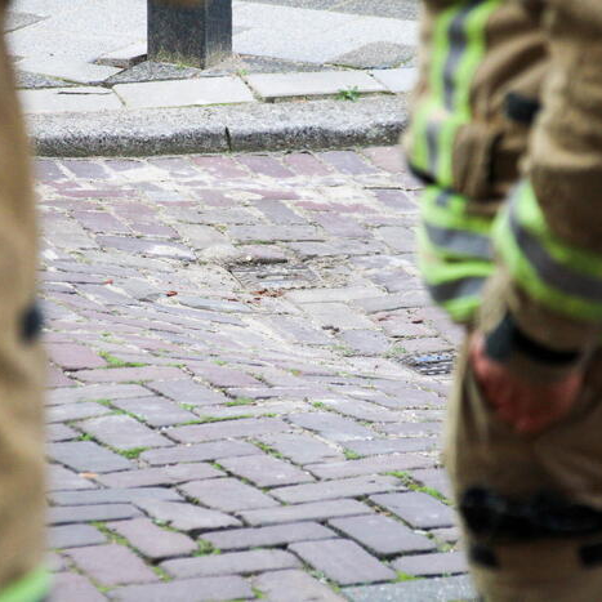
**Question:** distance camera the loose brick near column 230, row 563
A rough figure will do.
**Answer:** Close to 353cm.

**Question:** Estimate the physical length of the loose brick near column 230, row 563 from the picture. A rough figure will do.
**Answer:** 19cm or so.

